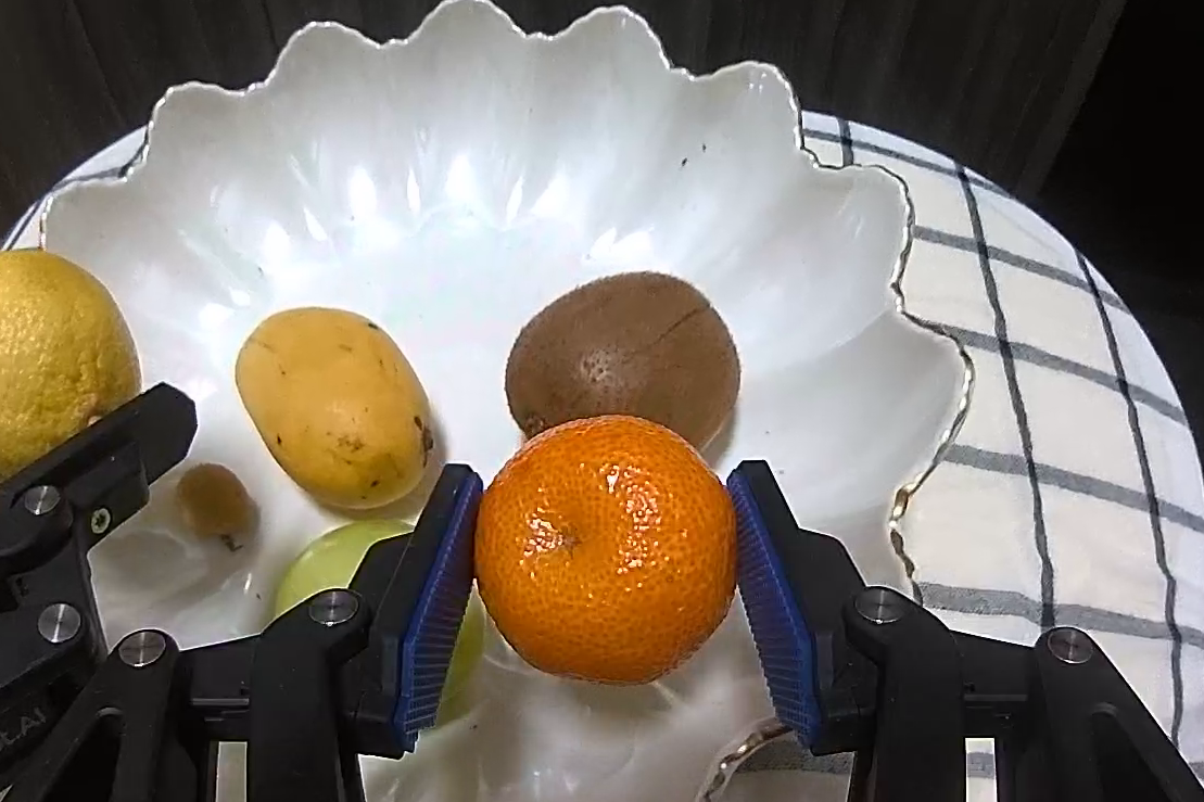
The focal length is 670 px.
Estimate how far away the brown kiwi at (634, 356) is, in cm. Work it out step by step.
Real span ≈ 5.9 cm
Edges: (511, 349), (738, 362)
Span in pixels = √((738 − 511)² + (362 − 349)²) = 227 px
Depth = focal length × real span / span in pixels = 670 × 5.9 / 227 = 17.4 cm
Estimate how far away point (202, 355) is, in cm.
21.1
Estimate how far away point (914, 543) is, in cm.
18.3
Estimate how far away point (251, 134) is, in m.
0.231
